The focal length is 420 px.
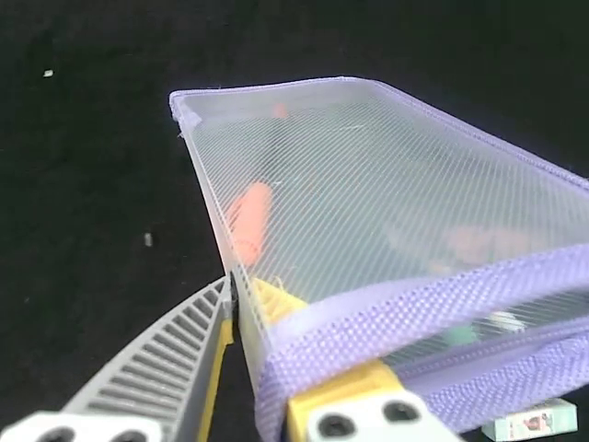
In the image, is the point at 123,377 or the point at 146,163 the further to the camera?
the point at 146,163

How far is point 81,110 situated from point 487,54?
0.879ft

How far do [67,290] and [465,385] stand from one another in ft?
0.696

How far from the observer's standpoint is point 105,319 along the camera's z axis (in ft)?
0.801

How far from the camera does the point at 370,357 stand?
0.086 metres

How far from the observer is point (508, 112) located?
291 mm

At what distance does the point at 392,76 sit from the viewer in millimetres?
279

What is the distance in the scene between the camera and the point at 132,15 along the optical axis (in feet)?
0.839

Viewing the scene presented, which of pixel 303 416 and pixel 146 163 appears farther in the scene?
pixel 146 163

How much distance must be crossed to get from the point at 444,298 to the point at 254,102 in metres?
0.198

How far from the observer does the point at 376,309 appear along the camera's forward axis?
0.090m

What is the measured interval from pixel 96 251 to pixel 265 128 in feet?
0.403

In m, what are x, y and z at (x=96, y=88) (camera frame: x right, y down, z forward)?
(-0.112, -0.075, 0.250)

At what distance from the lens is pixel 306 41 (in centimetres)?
27.1

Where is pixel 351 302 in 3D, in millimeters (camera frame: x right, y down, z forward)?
(15, 19, 93)

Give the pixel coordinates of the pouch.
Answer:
(368, 202)

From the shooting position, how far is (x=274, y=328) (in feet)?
0.310

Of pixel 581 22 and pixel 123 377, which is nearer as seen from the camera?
pixel 123 377
